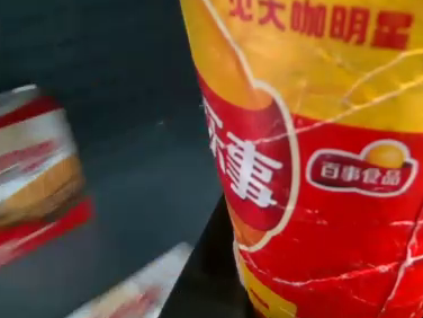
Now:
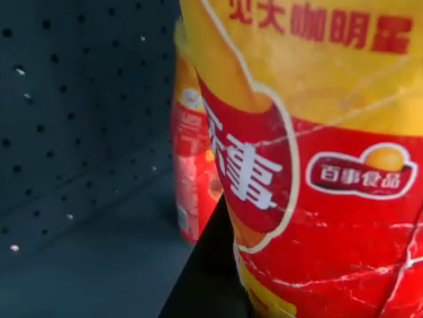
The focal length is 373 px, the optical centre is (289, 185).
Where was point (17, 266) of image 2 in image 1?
[134, 168]
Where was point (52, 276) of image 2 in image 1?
[155, 175]
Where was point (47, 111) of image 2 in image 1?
[163, 62]
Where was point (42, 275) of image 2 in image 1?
[149, 174]
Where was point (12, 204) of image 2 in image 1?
[137, 122]
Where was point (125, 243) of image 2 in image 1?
[201, 162]
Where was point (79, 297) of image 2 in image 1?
[172, 187]
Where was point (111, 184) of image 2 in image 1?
[193, 122]
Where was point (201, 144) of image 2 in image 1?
hidden
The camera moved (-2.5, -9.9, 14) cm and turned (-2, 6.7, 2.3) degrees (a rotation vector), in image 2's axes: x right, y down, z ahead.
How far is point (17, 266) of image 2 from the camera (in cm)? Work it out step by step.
Same point in image 1: (134, 168)
Lens distortion: too large to triangulate
Depth ≈ 31.4 cm
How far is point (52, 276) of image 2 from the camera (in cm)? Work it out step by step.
Same point in image 1: (155, 175)
Lens distortion: small
Corrected for the turn = (155, 175) rotated by (2, -6.7, -2.3) degrees = (103, 168)
Shift in y = 168 - 276 = -108 px
Pixels from centre = 168 - 185 = -17 px
Depth = (focal length * move down - pixels from centre * move ahead) / shift = (373 * (-9.9) - (-17) * 14) / (-108) = (-3692.7 - (-238)) / (-108) = -3454.7 / (-108) = 32.0 cm
